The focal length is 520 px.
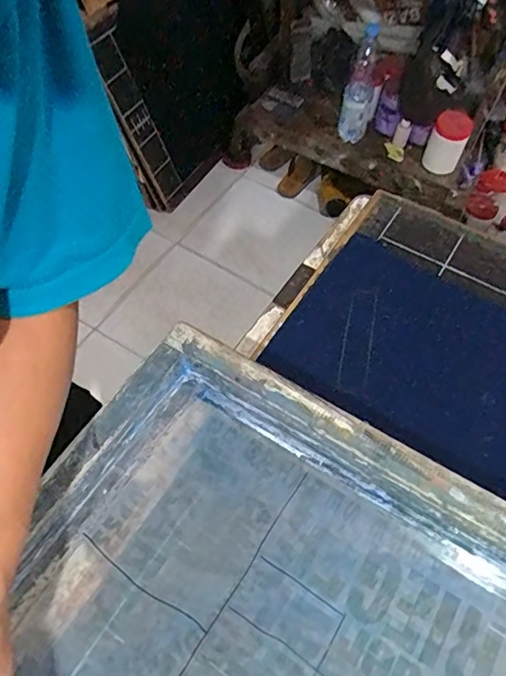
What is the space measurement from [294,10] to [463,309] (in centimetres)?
137.1

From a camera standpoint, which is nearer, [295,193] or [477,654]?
[477,654]

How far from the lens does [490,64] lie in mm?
1424

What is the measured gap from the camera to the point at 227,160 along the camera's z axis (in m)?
1.869

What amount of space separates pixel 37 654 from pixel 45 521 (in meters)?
0.118

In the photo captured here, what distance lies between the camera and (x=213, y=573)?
1.703ft

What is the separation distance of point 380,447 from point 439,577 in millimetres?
137

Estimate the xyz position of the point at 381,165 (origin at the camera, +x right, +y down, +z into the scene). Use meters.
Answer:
(0.400, -0.535, 1.622)

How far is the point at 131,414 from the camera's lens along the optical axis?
1.870ft

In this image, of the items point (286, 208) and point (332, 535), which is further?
point (286, 208)

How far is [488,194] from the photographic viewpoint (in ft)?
5.556

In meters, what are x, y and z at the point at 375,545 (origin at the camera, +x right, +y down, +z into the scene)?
(0.125, 0.213, 0.534)

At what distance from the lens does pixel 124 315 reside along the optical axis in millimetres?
1575

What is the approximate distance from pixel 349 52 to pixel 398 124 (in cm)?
24.9

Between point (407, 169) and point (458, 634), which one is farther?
point (407, 169)

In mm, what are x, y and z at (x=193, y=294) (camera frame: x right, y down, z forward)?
(-184, -134, 1614)

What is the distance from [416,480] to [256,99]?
1.550m

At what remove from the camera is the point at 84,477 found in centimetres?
53.8

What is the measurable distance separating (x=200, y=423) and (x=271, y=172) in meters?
1.416

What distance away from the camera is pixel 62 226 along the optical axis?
1.099 feet

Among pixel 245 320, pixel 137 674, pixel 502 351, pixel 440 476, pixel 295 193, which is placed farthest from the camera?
pixel 295 193

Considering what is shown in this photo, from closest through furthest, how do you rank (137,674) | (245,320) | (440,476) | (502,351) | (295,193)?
(137,674) < (440,476) < (502,351) < (245,320) < (295,193)

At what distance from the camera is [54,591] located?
0.512 meters
